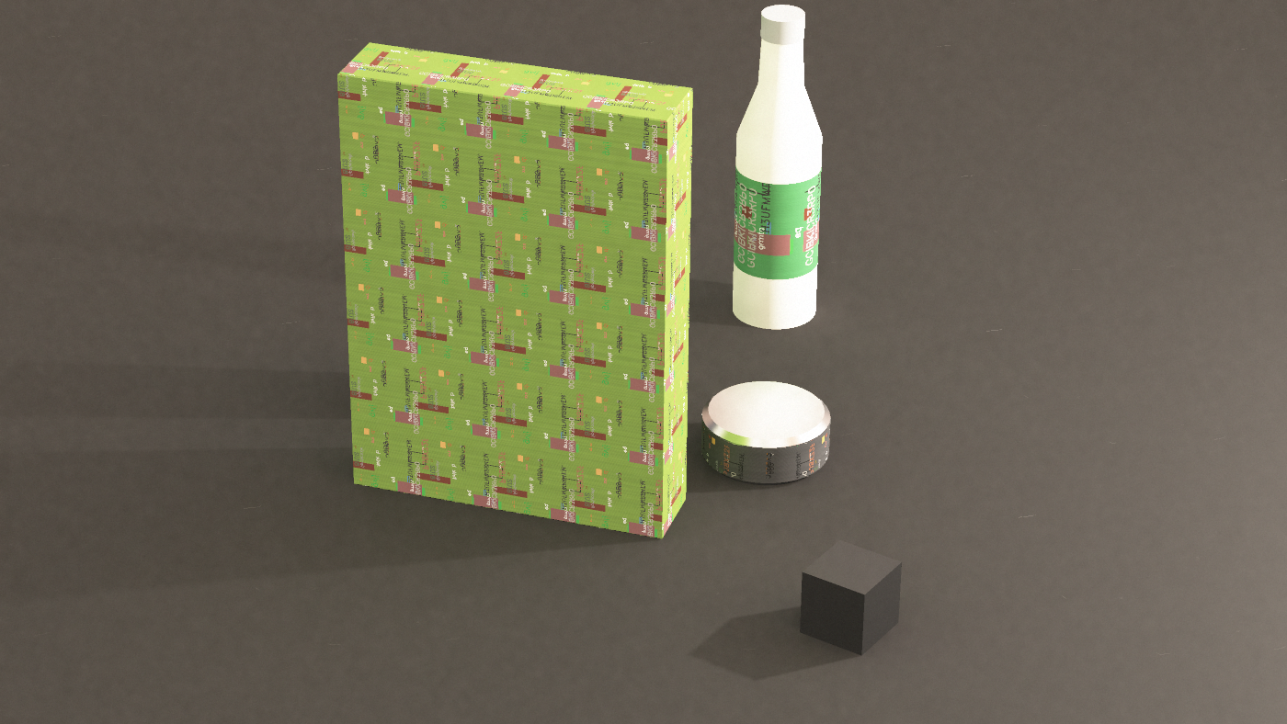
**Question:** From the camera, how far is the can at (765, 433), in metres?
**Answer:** 2.16 metres.

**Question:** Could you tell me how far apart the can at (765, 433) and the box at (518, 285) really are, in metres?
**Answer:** 0.21 metres.

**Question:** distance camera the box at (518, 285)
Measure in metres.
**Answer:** 2.05 metres.

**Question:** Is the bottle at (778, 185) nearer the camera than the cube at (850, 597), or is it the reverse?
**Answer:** The cube.

